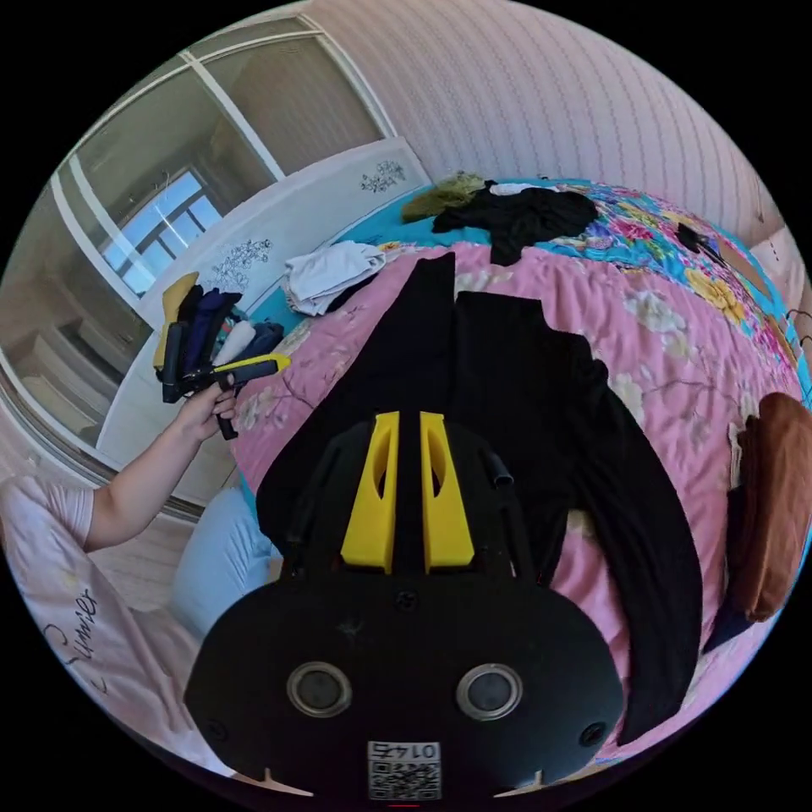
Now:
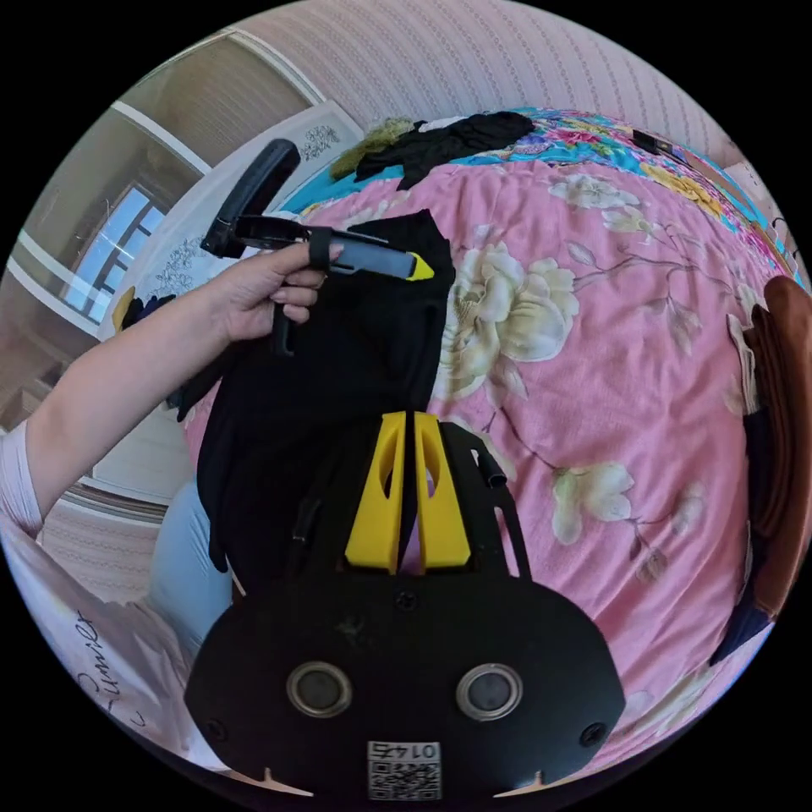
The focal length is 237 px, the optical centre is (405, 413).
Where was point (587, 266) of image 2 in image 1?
[649, 383]
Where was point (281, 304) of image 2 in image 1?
moved
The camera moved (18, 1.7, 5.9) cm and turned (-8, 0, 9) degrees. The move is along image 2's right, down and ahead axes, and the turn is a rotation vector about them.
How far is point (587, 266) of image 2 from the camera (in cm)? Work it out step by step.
Match in image 1: (649, 383)
Lens distortion: too large to triangulate
Estimated depth ≈ 18.0 cm
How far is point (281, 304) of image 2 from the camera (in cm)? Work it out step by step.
Match in image 1: it moved, so can't triangulate
Estimated depth ≈ 17.9 cm
